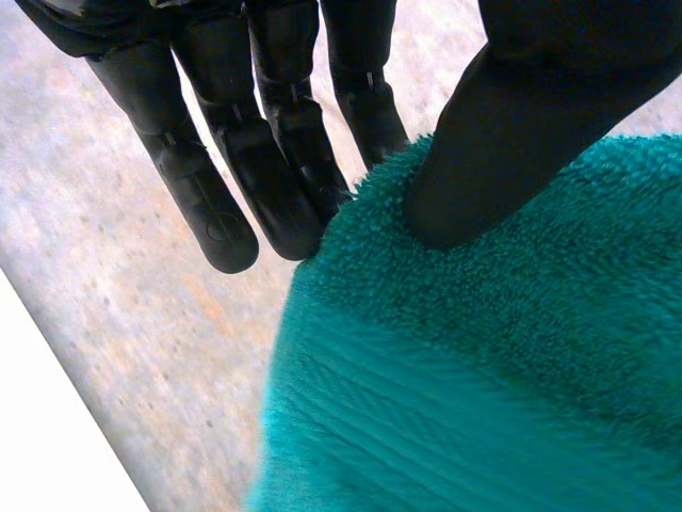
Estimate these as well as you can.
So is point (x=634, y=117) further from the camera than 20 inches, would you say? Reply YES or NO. YES
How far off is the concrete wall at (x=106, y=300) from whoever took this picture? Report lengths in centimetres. roughly 62.4 centimetres
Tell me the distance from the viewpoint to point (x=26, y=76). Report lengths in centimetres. roughly 72.3 centimetres
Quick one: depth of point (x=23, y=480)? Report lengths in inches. roughly 20.3 inches
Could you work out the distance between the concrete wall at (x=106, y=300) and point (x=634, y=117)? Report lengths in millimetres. roughly 838 millimetres
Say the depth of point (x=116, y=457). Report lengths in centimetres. roughly 57.5 centimetres
